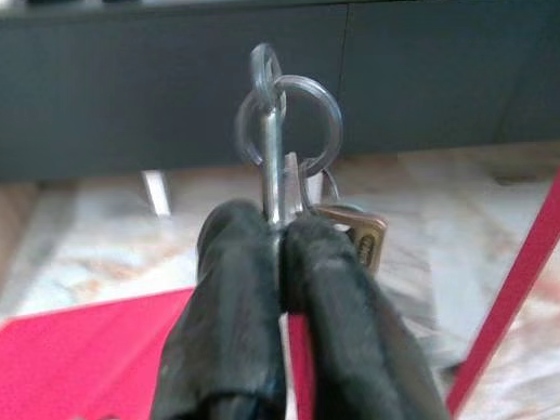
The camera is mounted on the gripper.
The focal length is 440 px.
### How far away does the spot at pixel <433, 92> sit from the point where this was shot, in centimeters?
90.7 cm

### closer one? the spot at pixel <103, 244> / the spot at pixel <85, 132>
the spot at pixel <85, 132>

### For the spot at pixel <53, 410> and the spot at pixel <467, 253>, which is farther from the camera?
the spot at pixel <467, 253>

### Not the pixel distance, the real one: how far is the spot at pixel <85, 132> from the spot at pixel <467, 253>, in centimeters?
88.7 cm

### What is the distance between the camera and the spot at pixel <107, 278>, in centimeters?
99.3 cm

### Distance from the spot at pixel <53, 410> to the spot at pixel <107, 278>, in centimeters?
68.3 cm

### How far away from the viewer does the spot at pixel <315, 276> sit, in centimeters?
6.7 cm

